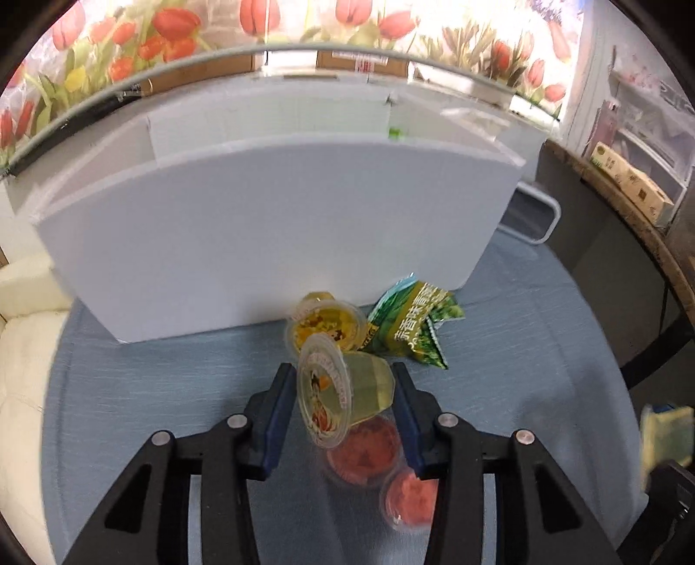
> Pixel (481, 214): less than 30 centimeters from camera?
yes
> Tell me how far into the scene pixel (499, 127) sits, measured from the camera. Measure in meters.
0.262 meters
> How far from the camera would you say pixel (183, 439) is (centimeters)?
7.0 centimeters
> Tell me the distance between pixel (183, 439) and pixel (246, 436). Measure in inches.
0.9 inches
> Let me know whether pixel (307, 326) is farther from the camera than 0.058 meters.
yes
